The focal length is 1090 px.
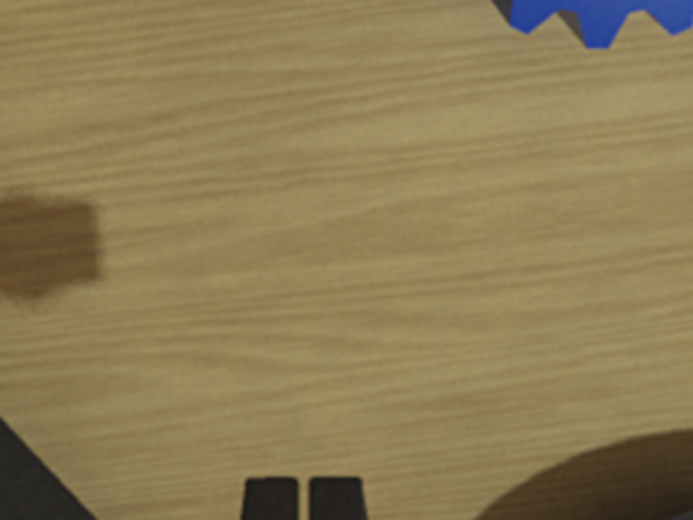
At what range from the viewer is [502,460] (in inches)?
9.01

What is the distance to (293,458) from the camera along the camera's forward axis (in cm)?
22.5

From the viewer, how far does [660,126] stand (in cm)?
19.4

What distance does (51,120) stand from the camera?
0.185 m

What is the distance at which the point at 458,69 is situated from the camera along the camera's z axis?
18.6 centimetres

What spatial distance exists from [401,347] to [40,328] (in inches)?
2.74

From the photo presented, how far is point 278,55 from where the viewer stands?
182 mm

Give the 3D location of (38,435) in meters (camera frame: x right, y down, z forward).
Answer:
(-0.062, 0.035, 0.217)

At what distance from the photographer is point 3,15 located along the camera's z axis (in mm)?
175

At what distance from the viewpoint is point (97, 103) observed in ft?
0.603

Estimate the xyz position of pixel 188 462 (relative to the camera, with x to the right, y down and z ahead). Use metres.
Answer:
(-0.032, 0.042, 0.223)

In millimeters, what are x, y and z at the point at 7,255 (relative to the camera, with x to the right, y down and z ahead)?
(-62, -1, 197)

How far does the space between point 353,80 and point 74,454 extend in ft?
0.317

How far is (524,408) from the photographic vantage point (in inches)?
8.77
